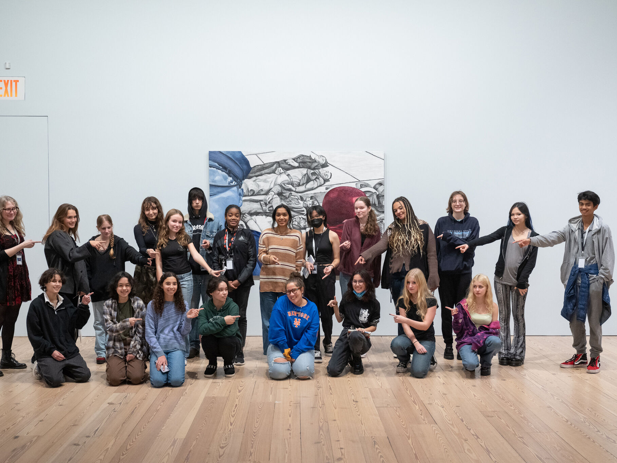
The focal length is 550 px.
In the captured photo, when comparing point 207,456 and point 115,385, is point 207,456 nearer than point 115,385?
Yes

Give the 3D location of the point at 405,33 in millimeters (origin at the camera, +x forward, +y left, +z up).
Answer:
(6324, -1117, 2291)

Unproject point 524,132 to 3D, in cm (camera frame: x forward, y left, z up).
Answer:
(637, -250, 115)

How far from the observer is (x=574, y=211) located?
20.8 ft

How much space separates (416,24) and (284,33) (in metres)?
1.53

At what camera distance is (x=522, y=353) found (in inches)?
197

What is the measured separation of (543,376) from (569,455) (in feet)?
5.66

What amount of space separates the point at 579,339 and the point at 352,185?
9.16 feet

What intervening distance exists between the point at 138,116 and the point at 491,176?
413 cm

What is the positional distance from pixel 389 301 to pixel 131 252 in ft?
9.73

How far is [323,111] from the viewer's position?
6304mm

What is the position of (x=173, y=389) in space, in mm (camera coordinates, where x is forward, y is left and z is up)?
(4213, 1043, -1225)

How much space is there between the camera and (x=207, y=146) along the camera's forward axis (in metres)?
6.26

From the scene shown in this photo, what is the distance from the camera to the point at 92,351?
5.60 m

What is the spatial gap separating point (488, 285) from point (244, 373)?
224cm

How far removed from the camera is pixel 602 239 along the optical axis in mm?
4690

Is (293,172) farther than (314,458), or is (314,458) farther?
(293,172)

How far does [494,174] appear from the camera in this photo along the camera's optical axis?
636 centimetres

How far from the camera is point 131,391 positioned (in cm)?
417

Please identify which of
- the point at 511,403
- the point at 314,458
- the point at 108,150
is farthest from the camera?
the point at 108,150

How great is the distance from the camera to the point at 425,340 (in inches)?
187

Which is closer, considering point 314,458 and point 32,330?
point 314,458

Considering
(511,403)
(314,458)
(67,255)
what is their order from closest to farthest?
(314,458), (511,403), (67,255)
